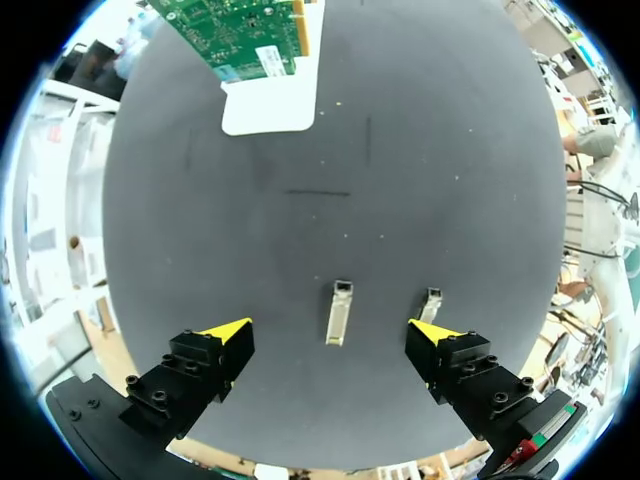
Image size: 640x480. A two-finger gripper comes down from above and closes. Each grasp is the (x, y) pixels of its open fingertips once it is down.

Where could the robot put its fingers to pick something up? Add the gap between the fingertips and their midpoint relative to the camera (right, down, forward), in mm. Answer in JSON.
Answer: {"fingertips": [[316, 312], [358, 317]], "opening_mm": 37, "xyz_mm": [8, 61, 176]}

